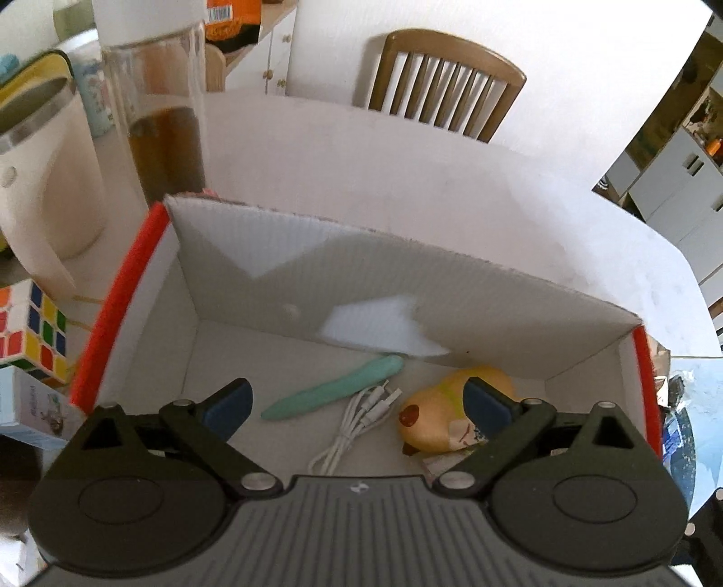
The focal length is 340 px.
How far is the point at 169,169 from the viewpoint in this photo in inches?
7.58

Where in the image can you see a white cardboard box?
(475,289)

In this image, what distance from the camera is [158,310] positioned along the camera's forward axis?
13.5 centimetres

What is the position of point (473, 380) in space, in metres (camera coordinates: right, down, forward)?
(0.046, 0.032, 0.124)

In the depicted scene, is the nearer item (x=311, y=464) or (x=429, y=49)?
(x=311, y=464)

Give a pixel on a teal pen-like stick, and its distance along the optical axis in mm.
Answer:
(332, 393), 199 mm

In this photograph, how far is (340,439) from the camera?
0.628ft

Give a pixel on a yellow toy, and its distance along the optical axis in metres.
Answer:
(445, 418), 0.170 metres

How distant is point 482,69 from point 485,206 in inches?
28.30

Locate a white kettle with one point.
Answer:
(45, 181)

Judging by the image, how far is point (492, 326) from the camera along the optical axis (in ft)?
0.59

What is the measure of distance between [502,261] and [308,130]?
248mm

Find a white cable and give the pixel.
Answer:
(362,416)

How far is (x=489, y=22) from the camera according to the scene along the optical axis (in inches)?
25.94

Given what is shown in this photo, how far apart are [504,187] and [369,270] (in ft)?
0.99

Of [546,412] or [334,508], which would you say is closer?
[334,508]

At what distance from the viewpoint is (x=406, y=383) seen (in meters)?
0.22

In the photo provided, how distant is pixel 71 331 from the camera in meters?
0.18

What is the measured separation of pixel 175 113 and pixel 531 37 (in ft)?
3.41

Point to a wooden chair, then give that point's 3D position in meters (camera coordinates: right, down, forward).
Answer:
[448,81], at (0.271, -0.647, 0.830)

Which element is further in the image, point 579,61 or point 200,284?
point 579,61

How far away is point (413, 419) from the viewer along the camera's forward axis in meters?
0.17

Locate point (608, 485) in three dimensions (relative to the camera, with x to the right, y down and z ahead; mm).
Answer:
(51, 38, 46)
